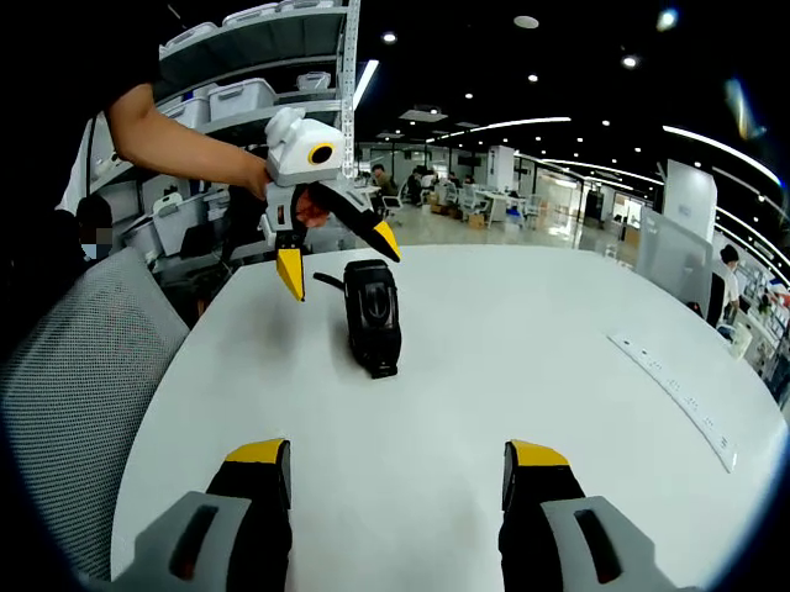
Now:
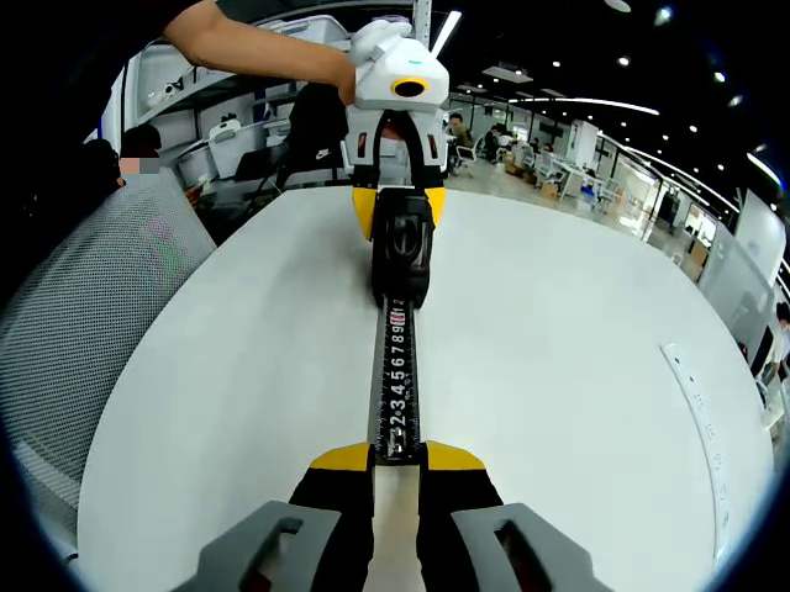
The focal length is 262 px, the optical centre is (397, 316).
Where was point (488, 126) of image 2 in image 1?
[409, 170]
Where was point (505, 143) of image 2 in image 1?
[427, 184]
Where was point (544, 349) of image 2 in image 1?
[510, 367]
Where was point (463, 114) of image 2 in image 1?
[384, 162]
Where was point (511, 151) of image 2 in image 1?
[434, 190]
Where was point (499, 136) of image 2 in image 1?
[420, 178]
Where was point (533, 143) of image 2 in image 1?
[454, 178]
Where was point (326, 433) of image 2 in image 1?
[356, 479]
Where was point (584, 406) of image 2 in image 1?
[556, 401]
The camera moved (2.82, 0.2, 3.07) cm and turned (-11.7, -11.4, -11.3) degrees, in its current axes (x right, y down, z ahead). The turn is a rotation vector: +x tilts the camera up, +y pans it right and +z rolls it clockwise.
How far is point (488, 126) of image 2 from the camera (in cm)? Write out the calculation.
Same point in image 1: (409, 170)
Lens distortion: too large to triangulate
Depth by eye ≈ 439.4 cm
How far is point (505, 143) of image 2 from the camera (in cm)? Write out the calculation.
Same point in image 1: (427, 184)
Lens distortion: too large to triangulate
Depth by eye ≈ 428.8 cm
